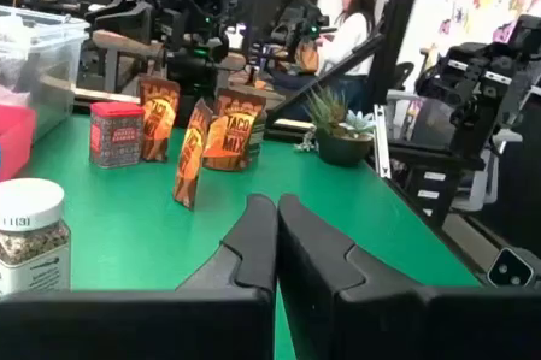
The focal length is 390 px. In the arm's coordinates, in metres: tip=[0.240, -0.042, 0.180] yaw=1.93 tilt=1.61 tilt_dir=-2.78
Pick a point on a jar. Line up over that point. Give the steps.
Jar: at (24, 235)
Where the gripper would land: below the picture
Gap right in the picture ≈ -0.131 m
Gap up in the picture ≈ 0.122 m
Picture right, in the arm's axes = (cos(yaw), sin(yaw)) = (cos(1.93), sin(1.93)) = (-0.352, 0.936)
Picture up, in the arm's axes = (-sin(yaw), cos(yaw)) = (-0.936, -0.352)
Move = gap right × picture right + gap up × picture up = -0.131 × (-0.352, 0.936) + 0.122 × (-0.936, -0.352) = (-0.068, -0.166) m
Target = tip + move = (0.240, -0.042) + (-0.068, -0.166) = (0.172, -0.208) m
Length of the move = √((-0.068)² + (-0.166)²) = 0.179 m
Lined up already (within 0.02 m)? 0.179 ≥ 0.02, so no
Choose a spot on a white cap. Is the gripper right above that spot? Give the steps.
White cap: at (22, 202)
Where the gripper would land: below the picture
Gap right in the picture ≈ -0.137 m
Gap up in the picture ≈ 0.132 m
Picture right, in the arm's axes = (cos(yaw), sin(yaw)) = (cos(1.93), sin(1.93)) = (-0.352, 0.936)
Picture up, in the arm's axes = (-sin(yaw), cos(yaw)) = (-0.936, -0.352)
Move = gap right × picture right + gap up × picture up = -0.137 × (-0.352, 0.936) + 0.132 × (-0.936, -0.352) = (-0.075, -0.175) m
Target = tip + move = (0.240, -0.042) + (-0.075, -0.175) = (0.165, -0.217) m
Length of the move = √((-0.075)² + (-0.175)²) = 0.190 m
Lined up (within 0.02 m)? 0.190 ≥ 0.02, so no
